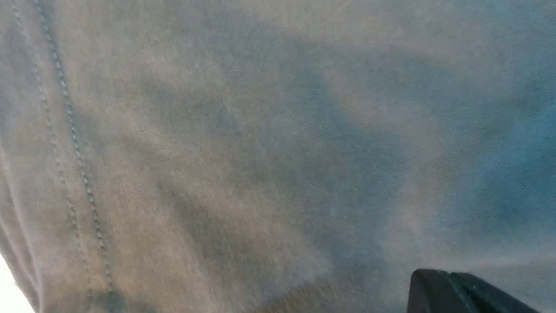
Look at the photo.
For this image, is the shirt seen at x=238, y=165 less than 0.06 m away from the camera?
No
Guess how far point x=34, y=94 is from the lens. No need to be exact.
That's 0.13 m.
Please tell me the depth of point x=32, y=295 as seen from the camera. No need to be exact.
0.14 m.
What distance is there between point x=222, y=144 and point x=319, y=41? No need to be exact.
Looks like 0.04 m.
